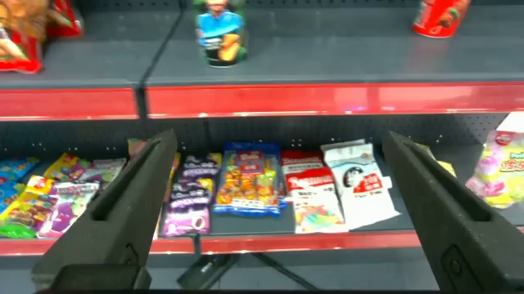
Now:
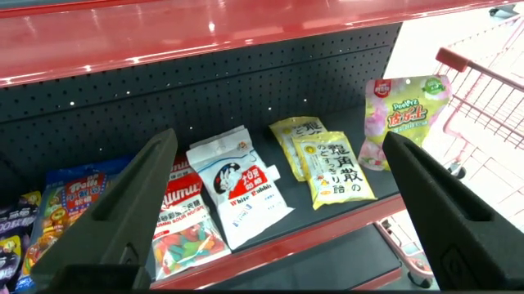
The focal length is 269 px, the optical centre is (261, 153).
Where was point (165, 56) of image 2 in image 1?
[407, 111]
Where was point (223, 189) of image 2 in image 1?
[349, 184]
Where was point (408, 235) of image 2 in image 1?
hidden
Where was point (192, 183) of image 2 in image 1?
[327, 174]
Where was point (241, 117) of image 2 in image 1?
[365, 132]
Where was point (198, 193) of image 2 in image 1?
[332, 183]
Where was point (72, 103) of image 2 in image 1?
hidden
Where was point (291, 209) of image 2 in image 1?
[398, 213]
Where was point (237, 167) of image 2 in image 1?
[360, 171]
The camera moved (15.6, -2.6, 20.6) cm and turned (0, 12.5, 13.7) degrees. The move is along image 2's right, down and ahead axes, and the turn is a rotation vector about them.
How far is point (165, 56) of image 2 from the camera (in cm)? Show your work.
Match in image 1: (407, 111)
Lens distortion: small
Corrected for the turn = (407, 111) rotated by (0, -12.5, -13.7) degrees = (326, 90)
Disparity in x = 326 - 165 = 161 px
Pixels from centre = 326 - 261 = 65 px
Depth = (focal length * move right - pixels from centre * move ahead) / disparity = (269 * 15.6 - 65 * 20.6) / 161 = (4196.4 - 1339) / 161 = 2857.4 / 161 = 17.7 cm
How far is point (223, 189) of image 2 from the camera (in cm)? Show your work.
Match in image 1: (349, 184)
Lens distortion: small
Corrected for the turn = (349, 184) rotated by (0, -12.5, -13.7) degrees = (292, 169)
Disparity in x = 292 - 223 = 69 px
Pixels from centre = 292 - 261 = 31 px
Depth = (focal length * move right - pixels from centre * move ahead) / disparity = (269 * 15.6 - 31 * 20.6) / 69 = (4196.4 - 638.6) / 69 = 3557.8 / 69 = 51.6 cm
